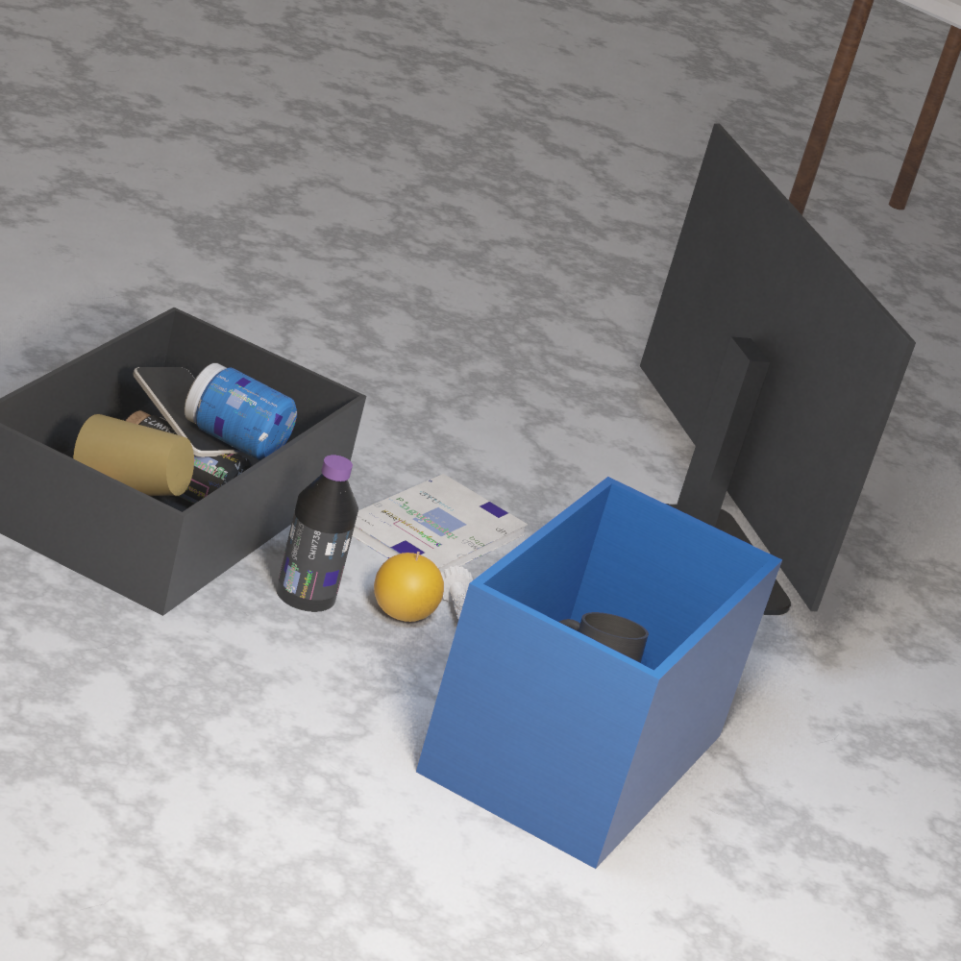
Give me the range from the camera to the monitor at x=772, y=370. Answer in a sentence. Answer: Seen from the camera, the monitor at x=772, y=370 lies at a depth of 268 cm.
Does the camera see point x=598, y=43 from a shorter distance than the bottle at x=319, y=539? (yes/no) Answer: no
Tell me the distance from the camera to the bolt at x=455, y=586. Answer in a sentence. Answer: The bolt at x=455, y=586 lies at roughly 261 cm from the camera.
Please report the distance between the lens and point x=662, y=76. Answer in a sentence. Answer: The estimated depth of point x=662, y=76 from the camera is 431 cm.
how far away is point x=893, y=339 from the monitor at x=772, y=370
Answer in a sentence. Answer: Point x=893, y=339 lies at a distance from the monitor at x=772, y=370 of about 25 cm.
